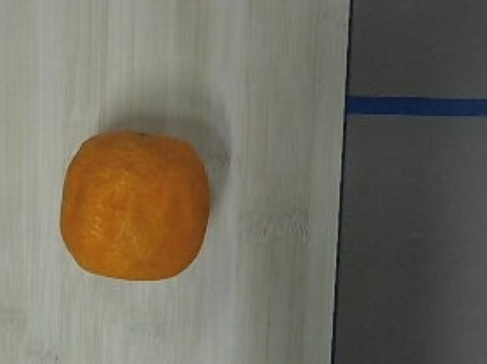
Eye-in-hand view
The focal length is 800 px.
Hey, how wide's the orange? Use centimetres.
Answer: 7.0 cm.
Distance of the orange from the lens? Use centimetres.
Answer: 37.3 cm.
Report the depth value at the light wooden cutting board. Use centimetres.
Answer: 42.8 cm.
